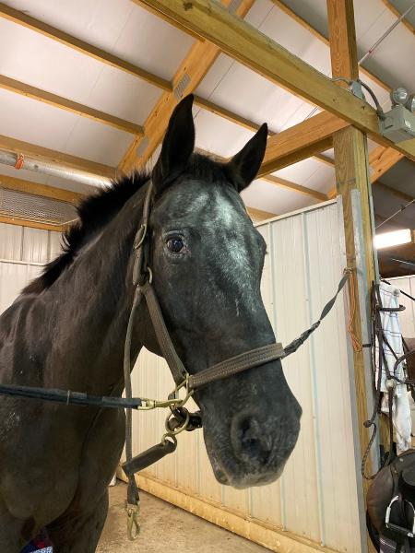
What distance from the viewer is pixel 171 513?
3604 mm

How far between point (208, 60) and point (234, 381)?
3.89 meters

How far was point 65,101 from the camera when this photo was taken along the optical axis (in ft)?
13.9

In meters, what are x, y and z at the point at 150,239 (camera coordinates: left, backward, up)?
(0.16, -1.09, 0.10)

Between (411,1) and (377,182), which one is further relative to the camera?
(377,182)

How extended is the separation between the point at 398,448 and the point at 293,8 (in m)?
3.95

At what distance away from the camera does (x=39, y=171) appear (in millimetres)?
4359

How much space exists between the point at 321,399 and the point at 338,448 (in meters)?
0.32

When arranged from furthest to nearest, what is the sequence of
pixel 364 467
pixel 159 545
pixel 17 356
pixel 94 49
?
1. pixel 94 49
2. pixel 159 545
3. pixel 364 467
4. pixel 17 356

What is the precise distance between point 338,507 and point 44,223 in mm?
4898

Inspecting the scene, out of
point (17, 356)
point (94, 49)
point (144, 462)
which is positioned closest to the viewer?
point (144, 462)

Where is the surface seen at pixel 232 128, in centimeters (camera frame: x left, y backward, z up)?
(-31, -487, 182)

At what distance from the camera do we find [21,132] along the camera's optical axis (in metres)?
4.44

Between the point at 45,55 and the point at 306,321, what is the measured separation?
346 cm

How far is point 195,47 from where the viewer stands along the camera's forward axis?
4.10 meters

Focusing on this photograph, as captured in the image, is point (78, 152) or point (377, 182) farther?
point (377, 182)

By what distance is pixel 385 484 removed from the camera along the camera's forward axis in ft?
6.66

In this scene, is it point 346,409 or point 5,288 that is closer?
point 346,409

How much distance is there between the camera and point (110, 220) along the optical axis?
143 cm

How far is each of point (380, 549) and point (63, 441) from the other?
5.77 ft

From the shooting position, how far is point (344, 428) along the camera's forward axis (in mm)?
2566

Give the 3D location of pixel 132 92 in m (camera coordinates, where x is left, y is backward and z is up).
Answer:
(0.83, -4.36, 2.02)

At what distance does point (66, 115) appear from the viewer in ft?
14.5
